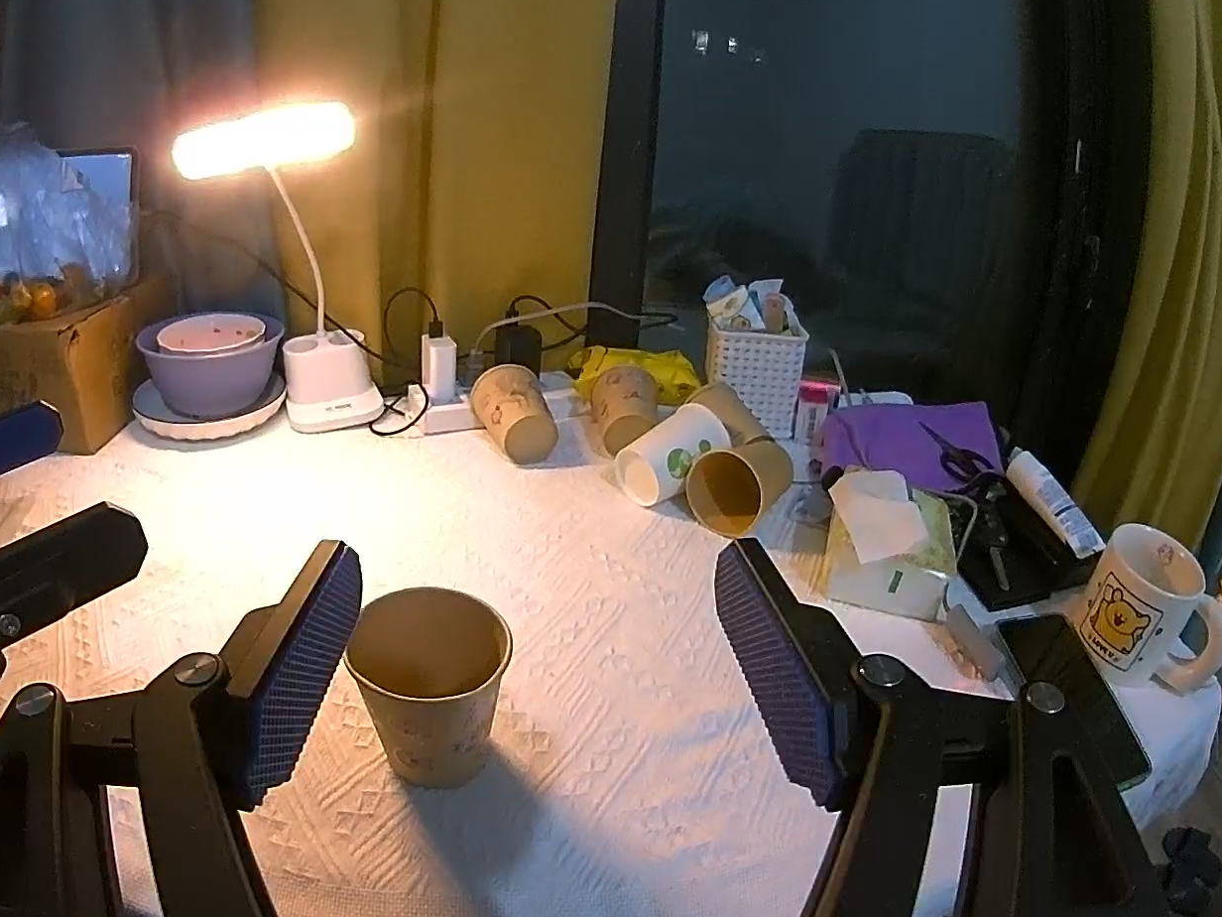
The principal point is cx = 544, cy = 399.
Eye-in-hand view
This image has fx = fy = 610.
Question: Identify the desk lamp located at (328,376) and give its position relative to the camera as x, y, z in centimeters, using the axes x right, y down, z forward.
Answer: (-22.1, -0.9, 62.4)

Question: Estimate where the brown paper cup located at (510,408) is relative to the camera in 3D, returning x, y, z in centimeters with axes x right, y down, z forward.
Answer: (-2.5, 2.1, 55.9)

